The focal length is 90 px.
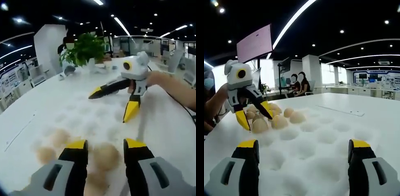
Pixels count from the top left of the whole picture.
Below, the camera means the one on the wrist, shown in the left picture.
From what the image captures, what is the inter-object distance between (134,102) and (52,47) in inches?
130.49

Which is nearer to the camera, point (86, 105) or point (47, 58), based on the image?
point (86, 105)

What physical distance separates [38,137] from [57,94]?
0.323 m

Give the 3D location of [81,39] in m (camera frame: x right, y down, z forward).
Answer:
(-0.124, -0.419, 0.520)

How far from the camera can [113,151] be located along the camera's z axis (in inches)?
4.58

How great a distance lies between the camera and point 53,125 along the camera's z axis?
0.202 m

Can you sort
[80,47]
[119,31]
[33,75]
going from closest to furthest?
1. [80,47]
2. [33,75]
3. [119,31]

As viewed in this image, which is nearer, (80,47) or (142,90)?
(142,90)

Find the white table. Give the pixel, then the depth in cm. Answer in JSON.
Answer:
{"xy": [31, 118], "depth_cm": 28.8}

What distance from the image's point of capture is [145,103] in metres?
0.256

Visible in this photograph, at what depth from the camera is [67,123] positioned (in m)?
0.201

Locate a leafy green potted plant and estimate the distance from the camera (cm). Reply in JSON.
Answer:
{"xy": [84, 49], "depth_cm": 51.7}

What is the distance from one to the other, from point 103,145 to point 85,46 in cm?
59.9

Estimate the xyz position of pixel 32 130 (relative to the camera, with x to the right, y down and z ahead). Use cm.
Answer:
(-23.5, 11.2, 22.5)

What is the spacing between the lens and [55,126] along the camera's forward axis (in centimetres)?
19.7

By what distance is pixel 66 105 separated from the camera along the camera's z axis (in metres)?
0.274

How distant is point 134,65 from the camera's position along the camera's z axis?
19.8 cm

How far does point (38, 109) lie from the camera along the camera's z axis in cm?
34.1

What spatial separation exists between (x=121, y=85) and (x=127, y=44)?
6069 millimetres
